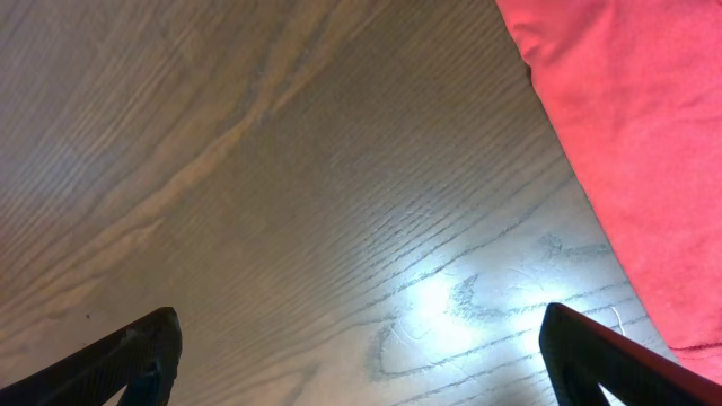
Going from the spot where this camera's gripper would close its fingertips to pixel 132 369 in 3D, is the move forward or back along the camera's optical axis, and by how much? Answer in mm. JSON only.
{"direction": "back", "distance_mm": 17}

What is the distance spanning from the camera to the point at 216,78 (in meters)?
0.268

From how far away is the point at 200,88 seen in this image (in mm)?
273

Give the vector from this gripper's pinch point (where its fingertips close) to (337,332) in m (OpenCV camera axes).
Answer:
(-0.016, 0.073, 0.207)

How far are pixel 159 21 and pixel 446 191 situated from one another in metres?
0.241

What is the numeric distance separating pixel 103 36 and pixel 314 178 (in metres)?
0.199

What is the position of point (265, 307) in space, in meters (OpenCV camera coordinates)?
(-0.079, 0.091, 0.313)

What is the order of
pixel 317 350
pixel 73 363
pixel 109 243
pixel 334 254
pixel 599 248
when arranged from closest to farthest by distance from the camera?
pixel 73 363
pixel 599 248
pixel 334 254
pixel 317 350
pixel 109 243

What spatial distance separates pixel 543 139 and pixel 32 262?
480mm

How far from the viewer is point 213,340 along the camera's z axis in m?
0.339

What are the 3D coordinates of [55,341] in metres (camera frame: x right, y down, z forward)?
(-0.329, 0.152, 0.395)

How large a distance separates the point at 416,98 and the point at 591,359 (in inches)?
7.54

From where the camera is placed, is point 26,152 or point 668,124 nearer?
point 668,124

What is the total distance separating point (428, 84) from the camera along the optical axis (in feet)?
0.767

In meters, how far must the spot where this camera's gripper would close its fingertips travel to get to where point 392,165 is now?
0.171

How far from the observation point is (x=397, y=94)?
24.0 centimetres

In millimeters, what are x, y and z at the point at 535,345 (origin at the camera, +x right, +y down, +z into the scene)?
(128, 104, 263)

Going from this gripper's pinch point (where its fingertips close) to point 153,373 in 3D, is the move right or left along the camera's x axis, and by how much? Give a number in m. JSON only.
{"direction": "left", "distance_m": 0.048}

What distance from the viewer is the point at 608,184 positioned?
221 mm

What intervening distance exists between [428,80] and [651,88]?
12.3cm

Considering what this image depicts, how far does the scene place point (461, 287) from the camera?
0.870 feet

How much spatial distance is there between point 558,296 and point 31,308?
20.13 inches

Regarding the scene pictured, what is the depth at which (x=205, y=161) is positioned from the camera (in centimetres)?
28.9

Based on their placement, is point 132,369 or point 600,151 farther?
point 600,151

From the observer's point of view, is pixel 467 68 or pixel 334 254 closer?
pixel 467 68

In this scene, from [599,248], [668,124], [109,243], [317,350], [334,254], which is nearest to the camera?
[668,124]

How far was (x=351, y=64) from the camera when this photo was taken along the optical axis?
0.242 metres
